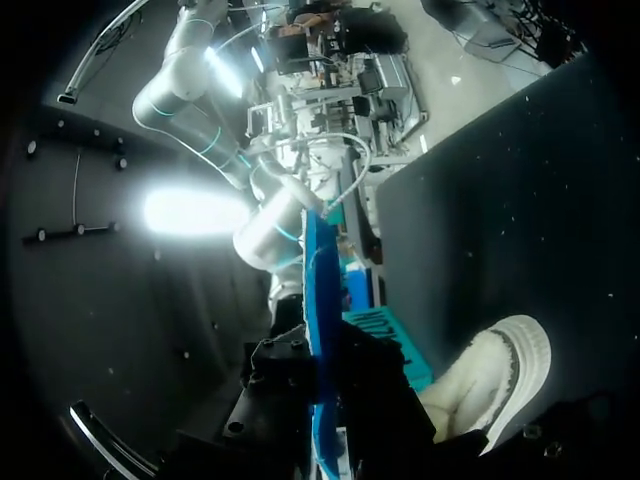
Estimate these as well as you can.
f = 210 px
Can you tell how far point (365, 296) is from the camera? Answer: 143.7 centimeters
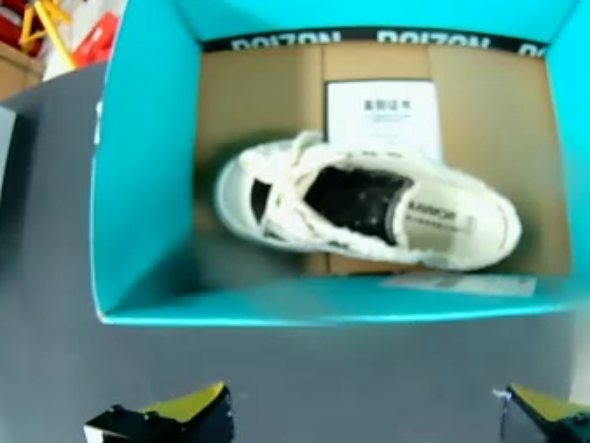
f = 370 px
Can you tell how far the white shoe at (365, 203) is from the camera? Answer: 29.7 centimeters
